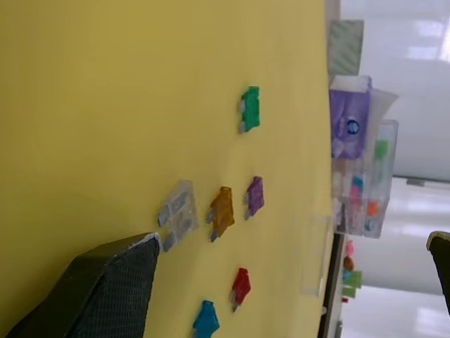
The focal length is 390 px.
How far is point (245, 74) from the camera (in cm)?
17.0
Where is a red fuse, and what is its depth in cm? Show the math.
Position in the image: (242, 287)
Opposite edges: (238, 306), (244, 269)
Span in pixels = sqrt((244 - 238)^2 + (306 - 269)^2) = 37 px
Real span ≈ 1.9 cm
Distance from the camera = focal length * real span / span in pixels = 390 * 1.9 / 37 = 20.0 cm
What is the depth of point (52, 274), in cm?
7.5
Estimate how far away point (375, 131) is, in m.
0.623
